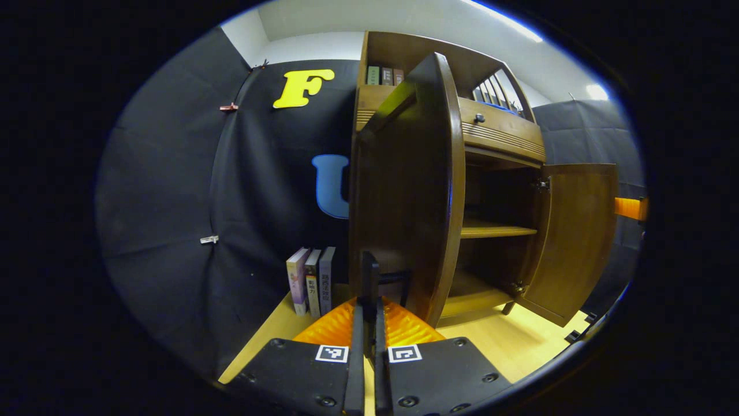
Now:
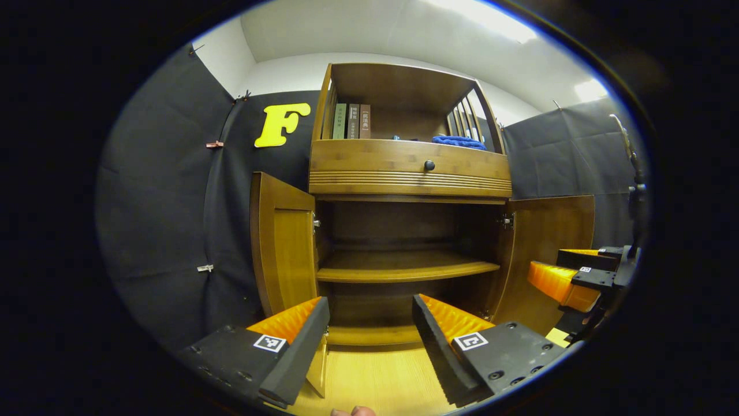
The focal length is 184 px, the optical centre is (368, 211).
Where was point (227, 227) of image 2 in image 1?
[238, 193]
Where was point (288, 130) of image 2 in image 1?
[311, 93]
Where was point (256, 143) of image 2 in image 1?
[275, 104]
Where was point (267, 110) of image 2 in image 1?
[287, 75]
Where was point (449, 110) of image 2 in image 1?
[475, 85]
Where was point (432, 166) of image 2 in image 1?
[482, 119]
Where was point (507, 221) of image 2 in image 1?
[543, 184]
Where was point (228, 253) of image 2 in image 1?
[236, 222]
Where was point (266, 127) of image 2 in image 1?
[286, 90]
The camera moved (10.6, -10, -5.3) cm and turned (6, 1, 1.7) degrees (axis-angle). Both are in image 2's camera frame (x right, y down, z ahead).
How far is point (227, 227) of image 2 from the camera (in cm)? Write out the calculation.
In image 1: (238, 193)
Lens distortion: too large to triangulate
Estimated depth ≈ 75.7 cm
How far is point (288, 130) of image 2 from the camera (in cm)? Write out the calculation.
In image 1: (311, 93)
Lens distortion: too large to triangulate
Estimated depth ≈ 84.4 cm
